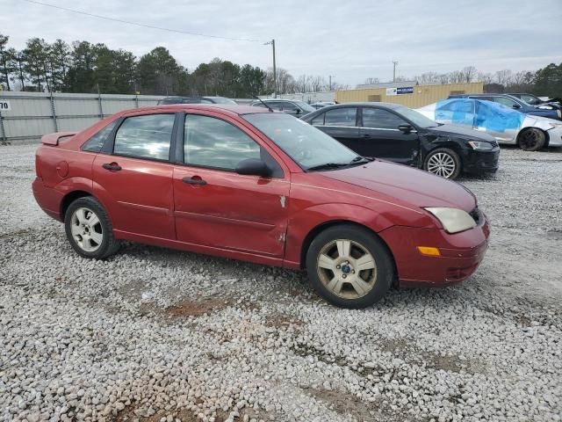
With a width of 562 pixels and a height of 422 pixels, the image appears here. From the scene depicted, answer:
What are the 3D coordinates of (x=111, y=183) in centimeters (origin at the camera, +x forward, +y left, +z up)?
(423, 165, 27)

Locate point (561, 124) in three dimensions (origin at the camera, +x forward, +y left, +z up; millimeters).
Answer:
(12547, -8106, 2499)

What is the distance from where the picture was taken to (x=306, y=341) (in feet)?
9.91

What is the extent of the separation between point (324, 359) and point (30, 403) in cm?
173

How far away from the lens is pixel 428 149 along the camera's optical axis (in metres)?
8.31

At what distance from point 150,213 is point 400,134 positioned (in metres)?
5.75

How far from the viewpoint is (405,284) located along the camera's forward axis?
329 centimetres

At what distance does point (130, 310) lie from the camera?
3488mm

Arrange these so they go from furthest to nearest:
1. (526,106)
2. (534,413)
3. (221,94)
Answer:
(221,94) > (526,106) > (534,413)

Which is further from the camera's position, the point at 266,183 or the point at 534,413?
the point at 266,183

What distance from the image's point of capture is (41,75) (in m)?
50.5

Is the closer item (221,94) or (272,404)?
(272,404)

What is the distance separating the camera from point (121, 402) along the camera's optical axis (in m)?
2.43

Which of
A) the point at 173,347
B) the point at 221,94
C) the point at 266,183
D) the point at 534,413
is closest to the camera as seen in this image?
the point at 534,413

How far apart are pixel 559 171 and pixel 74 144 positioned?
9736mm

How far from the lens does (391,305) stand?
3.52m

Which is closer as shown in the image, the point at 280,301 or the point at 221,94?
the point at 280,301

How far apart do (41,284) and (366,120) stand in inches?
260

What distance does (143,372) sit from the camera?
269 cm

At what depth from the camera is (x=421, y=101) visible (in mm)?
44531

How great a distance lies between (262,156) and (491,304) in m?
2.24

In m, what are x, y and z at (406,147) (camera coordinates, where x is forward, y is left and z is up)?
(8.37, -2.41, 1.23)

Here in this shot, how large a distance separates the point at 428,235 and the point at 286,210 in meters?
1.10
